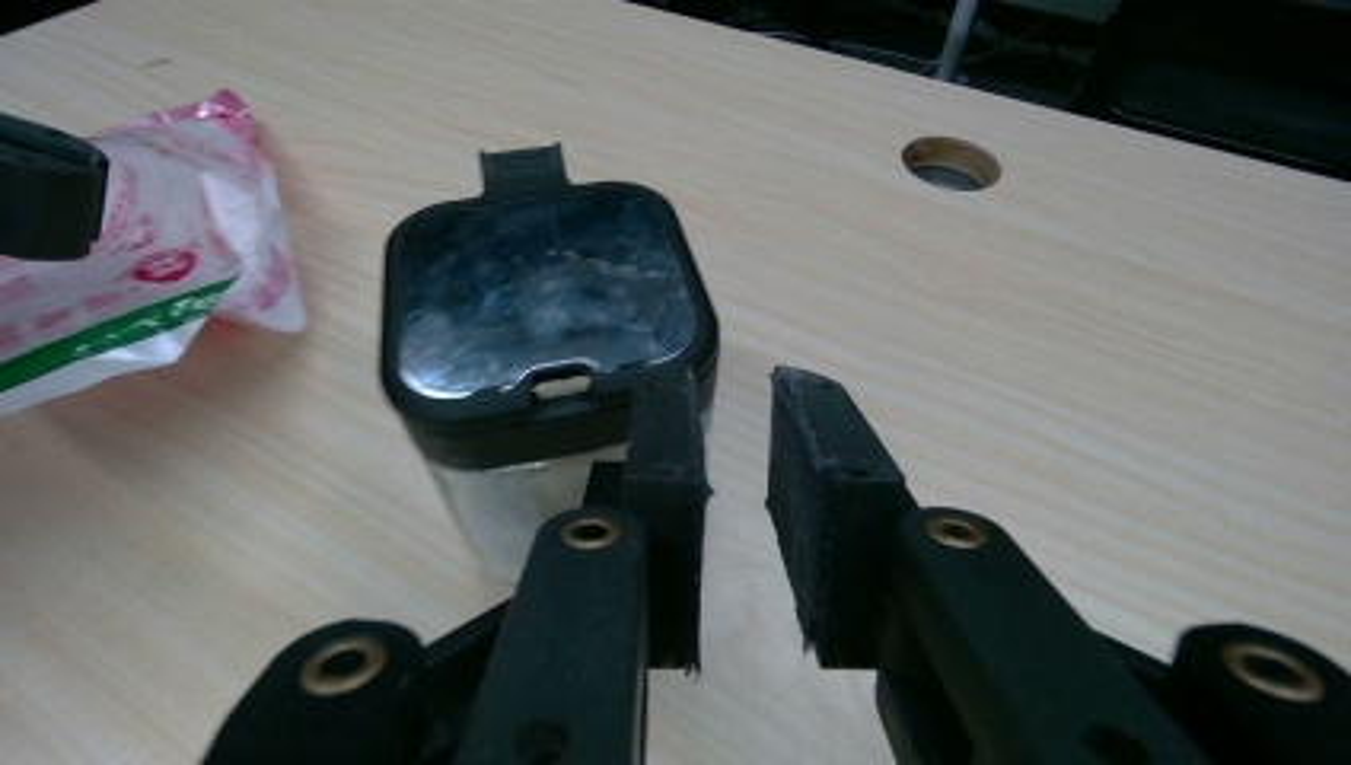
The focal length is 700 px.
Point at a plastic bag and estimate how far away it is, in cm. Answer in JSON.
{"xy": [106, 313], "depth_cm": 20.2}
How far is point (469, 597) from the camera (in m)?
0.202
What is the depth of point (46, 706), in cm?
18.2
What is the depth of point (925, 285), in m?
0.292
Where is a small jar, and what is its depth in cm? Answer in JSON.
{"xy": [549, 310], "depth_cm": 15.0}
